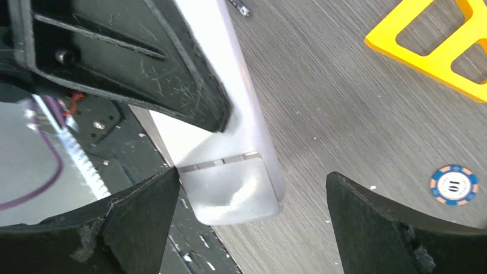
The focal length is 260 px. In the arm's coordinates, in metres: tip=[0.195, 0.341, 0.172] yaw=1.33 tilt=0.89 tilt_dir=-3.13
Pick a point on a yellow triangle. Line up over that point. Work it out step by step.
Yellow triangle: pixel (478, 31)
Going straight down, the gripper lands at: (252, 175)
Gap right in the picture ≈ 0.165 m
Gap up in the picture ≈ 0.115 m
Picture right, in the arm's axes = (cos(yaw), sin(yaw)) = (cos(1.33), sin(1.33)) = (0.238, 0.971)
Picture up, in the arm's axes = (-sin(yaw), cos(yaw)) = (-0.971, 0.238)
Move = gap right × picture right + gap up × picture up = 0.165 × (0.238, 0.971) + 0.115 × (-0.971, 0.238) = (-0.072, 0.188) m
Target = tip + move = (0.195, 0.341) + (-0.072, 0.188) = (0.123, 0.529) m
Distance to move = √((-0.072)² + 0.188²) = 0.201 m
Lined up to begin with (within 0.02 m)? 0.201 ≥ 0.02, so no
